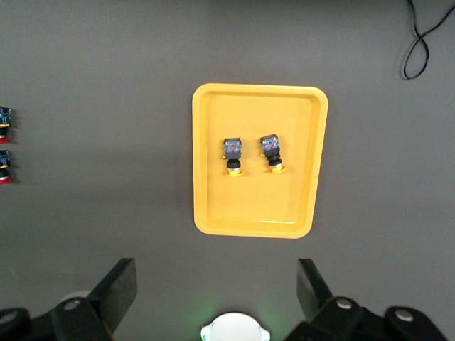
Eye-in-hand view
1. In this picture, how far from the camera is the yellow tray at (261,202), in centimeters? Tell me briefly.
Measured from the camera, the yellow tray at (261,202) is 63.9 cm away.
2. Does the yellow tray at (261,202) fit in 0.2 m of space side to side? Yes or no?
No.
